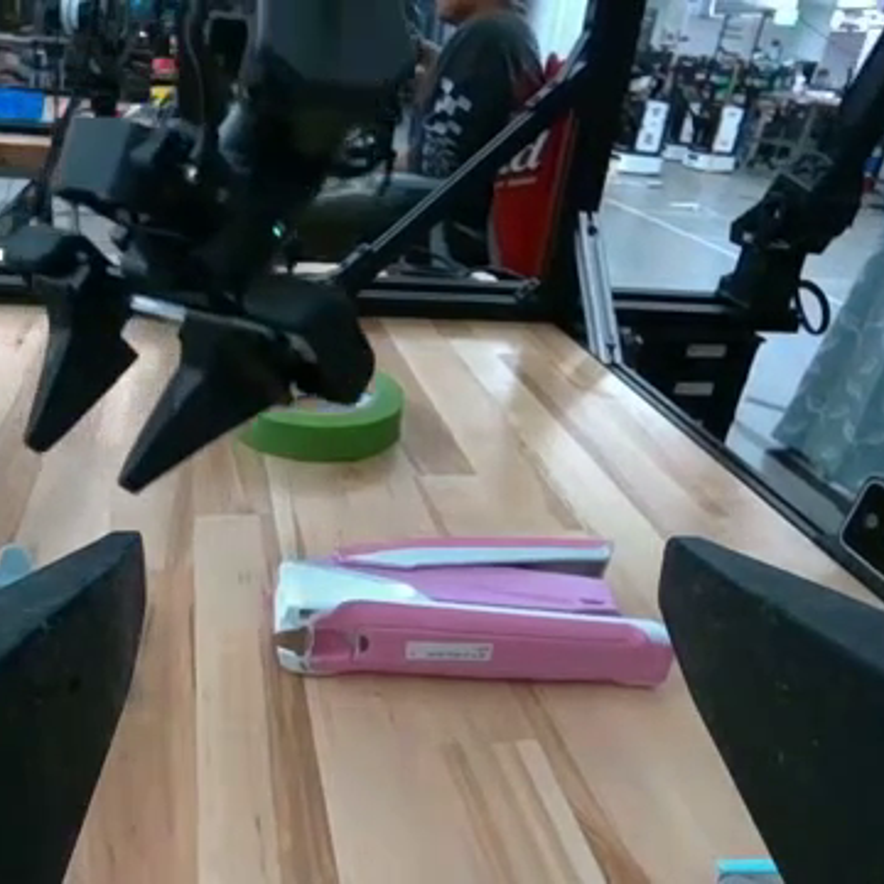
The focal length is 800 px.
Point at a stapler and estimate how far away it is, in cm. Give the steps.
Location: (492, 605)
Endpoints: (276, 600), (620, 613)
Size in the image = sqrt((620 - 276)**2 + (613 - 600)**2) = 344 px
Actual size ~ 15.3 cm
Depth = focal length * actual size / size in the image = 800 * 15.3 / 344 = 35.6 cm
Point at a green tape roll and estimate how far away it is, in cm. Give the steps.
Location: (317, 430)
Endpoints: (264, 452), (401, 405)
Size in the image = sqrt((401 - 264)**2 + (452 - 405)**2) = 145 px
Actual size ~ 9.8 cm
Depth = focal length * actual size / size in the image = 800 * 9.8 / 145 = 54.1 cm
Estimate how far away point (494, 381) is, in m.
0.66
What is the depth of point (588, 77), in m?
0.72
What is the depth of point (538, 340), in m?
0.77
